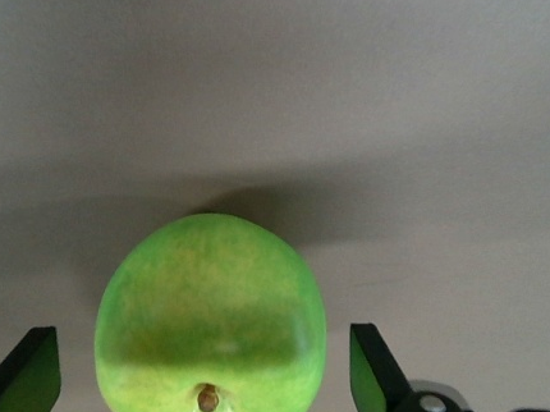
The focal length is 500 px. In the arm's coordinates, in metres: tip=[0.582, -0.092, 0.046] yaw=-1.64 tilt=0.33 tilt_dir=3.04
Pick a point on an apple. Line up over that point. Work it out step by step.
Apple: at (210, 332)
Going straight down, the gripper lands at: (204, 334)
Gap right in the image ~ 0.003 m
Gap up in the image ~ 0.016 m
Image right, in the arm's axes = (cos(yaw), sin(yaw)) = (cos(-1.64), sin(-1.64)) = (-0.069, -0.998)
Image up, in the arm's axes = (-sin(yaw), cos(yaw)) = (0.998, -0.069)
Move = gap right * image right + gap up * image up = 0.003 * (-0.069, -0.998) + 0.016 * (0.998, -0.069) = (0.016, -0.004) m
New position = tip + move = (0.582, -0.092) + (0.016, -0.004) = (0.598, -0.096) m
Length of the move = sqrt(0.016**2 + (-0.004)**2) = 0.016 m
Lined up to begin with (within 0.02 m)? 0.016 < 0.02, so yes
